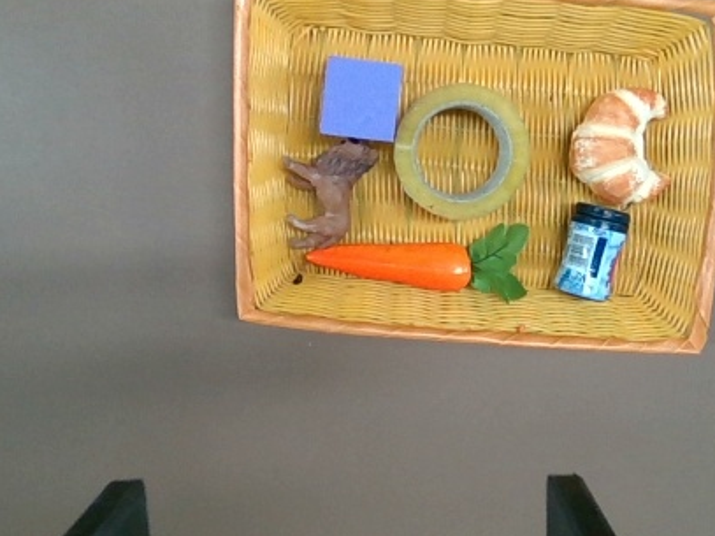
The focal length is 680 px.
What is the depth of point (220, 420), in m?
0.637
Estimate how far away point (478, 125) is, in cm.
60.2
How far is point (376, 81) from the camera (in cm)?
53.3
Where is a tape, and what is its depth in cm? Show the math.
Location: (492, 106)
Edges: (394, 152), (527, 152)
Size in the image = 527 - 394 = 133 px
Real size ~ 10.9 cm
Depth = focal length * real size / size in the image = 680 * 10.9 / 133 = 55.7 cm
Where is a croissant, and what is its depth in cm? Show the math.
Location: (606, 144)
Edges: (615, 90), (620, 206)
Size in the image = sqrt((620 - 615)**2 + (206 - 90)**2) = 116 px
Real size ~ 9.7 cm
Depth = focal length * real size / size in the image = 680 * 9.7 / 116 = 56.9 cm
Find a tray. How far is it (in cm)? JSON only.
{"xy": [552, 48], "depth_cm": 58.8}
